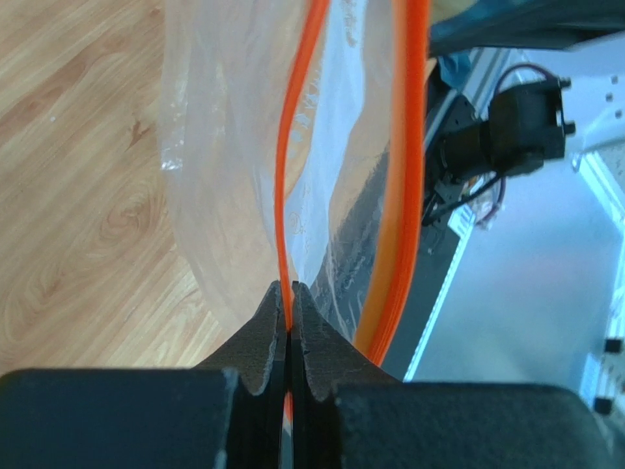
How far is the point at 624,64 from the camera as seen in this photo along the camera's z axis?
65.7cm

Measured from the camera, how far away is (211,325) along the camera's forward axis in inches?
13.73

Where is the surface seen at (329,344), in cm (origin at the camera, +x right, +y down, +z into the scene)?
(0.4, 2.3, 8.9)

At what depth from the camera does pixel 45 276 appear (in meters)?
0.284

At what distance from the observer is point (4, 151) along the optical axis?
0.918 feet

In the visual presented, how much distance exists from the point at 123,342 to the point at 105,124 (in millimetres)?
168

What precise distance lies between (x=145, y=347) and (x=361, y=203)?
0.259 metres

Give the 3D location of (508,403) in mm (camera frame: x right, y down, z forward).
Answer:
(15, 13, 33)

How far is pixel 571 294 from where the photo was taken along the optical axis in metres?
0.695

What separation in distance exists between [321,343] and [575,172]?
83.0 cm

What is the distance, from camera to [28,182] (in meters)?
0.285

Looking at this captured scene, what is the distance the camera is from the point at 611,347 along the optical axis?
736 mm

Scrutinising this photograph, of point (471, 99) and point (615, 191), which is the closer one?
point (471, 99)

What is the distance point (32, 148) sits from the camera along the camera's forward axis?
0.951 feet

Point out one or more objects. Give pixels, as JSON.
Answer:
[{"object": "orange zipper", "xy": [280, 197]}]

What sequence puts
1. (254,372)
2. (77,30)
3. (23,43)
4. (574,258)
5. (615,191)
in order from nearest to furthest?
(254,372), (23,43), (77,30), (574,258), (615,191)

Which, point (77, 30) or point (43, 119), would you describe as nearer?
point (43, 119)

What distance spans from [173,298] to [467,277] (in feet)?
1.226
